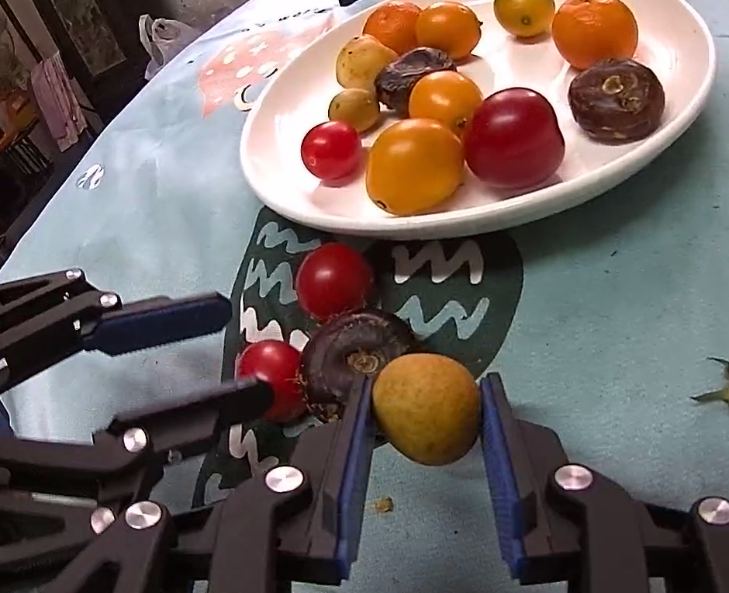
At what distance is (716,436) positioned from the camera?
0.340 ft

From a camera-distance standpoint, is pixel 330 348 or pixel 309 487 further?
pixel 330 348

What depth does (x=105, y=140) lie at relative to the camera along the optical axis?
1.497ft

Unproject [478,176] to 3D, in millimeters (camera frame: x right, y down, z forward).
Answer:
(43, -46, 174)

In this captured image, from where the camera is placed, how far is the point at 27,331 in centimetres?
14.4

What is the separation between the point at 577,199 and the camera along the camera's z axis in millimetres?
144

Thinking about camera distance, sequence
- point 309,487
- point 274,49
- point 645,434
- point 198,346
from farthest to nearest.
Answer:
point 274,49
point 198,346
point 645,434
point 309,487

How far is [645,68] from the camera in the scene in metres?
0.159

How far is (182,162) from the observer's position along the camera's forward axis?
0.342m

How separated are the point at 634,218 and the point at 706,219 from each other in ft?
0.097

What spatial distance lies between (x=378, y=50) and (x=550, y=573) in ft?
0.868

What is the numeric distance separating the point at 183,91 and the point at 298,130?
23.7 cm

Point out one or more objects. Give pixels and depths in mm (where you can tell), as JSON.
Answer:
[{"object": "dark brown fruit", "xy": [359, 363]}, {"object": "white plate", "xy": [685, 26], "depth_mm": 170}, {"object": "red tomato", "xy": [333, 279], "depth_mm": 177}, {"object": "yellow fruit", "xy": [426, 407], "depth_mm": 105}]

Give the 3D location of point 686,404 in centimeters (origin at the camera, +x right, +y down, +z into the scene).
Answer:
(9.2, 3.4, 11.4)

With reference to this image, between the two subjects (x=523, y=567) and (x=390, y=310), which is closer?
(x=523, y=567)

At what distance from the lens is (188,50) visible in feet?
1.746

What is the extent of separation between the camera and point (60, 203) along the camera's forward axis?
0.424m

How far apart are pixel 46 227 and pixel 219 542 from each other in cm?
47.4
